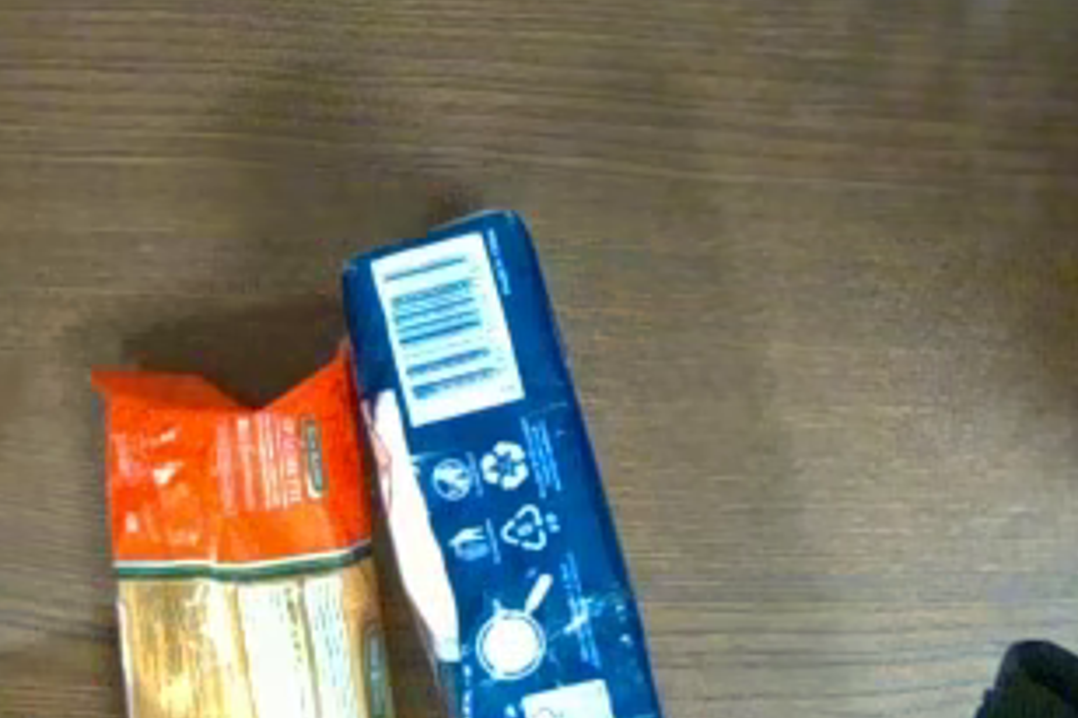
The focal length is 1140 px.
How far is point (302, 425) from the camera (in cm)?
33.4
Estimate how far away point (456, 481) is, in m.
0.298
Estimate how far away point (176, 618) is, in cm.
34.4
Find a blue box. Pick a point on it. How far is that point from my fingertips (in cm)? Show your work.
Where the fingertips would meet: pixel (418, 713), depth ≈ 9.5 cm
Blue box: pixel (491, 495), depth ≈ 29.7 cm
Forward = object depth - fingertip depth = 29.7 - 9.5 = 20.2 cm
Right of the fingertips ≈ 1.7 cm
Down from the fingertips ≈ 1.4 cm
Straight-line distance = sqrt(forward^2 + right^2 + down^2) = sqrt(20.2^2 + 1.7^2 + 1.4^2) = 20.3 cm
